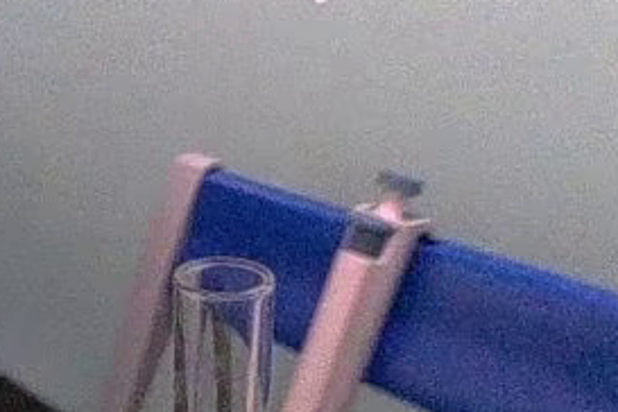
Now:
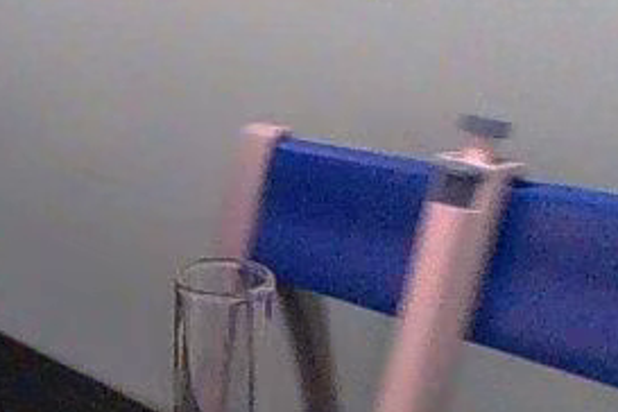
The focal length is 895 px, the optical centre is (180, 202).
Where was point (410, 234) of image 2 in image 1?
[321, 277]
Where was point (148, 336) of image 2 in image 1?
[71, 344]
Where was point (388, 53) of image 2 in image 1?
[326, 97]
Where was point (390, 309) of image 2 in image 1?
[295, 344]
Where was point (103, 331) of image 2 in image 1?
[27, 335]
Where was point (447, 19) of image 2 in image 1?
[383, 72]
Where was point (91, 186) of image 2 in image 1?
[30, 191]
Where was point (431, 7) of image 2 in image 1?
[370, 59]
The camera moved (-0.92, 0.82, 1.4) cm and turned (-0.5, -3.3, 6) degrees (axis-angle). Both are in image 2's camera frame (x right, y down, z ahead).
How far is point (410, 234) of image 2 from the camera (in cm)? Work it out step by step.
Same point in image 1: (321, 277)
Lens distortion: small
Corrected for the turn = (321, 277) rotated by (0.5, 3.3, -6) degrees = (381, 252)
Shift in x = 381 - 410 = -29 px
Pixels from centre = 381 - 180 = 201 px
Depth = (focal length * move right - pixels from centre * move ahead) / shift = (895 * (-0.92) - 201 * 1.4) / (-29) = (-823.4 - 281.4) / (-29) = -1104.8 / (-29) = 38.1 cm
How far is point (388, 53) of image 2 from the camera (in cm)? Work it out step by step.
Same point in image 1: (326, 97)
Lens distortion: small
Corrected for the turn = (326, 97) rotated by (0.5, 3.3, -6) degrees = (367, 70)
Shift in x = 367 - 388 = -21 px
Pixels from centre = 367 - 180 = 187 px
Depth = (focal length * move right - pixels from centre * move ahead) / shift = (895 * (-0.92) - 187 * 1.4) / (-21) = (-823.4 - 261.8) / (-21) = -1085.2 / (-21) = 51.7 cm
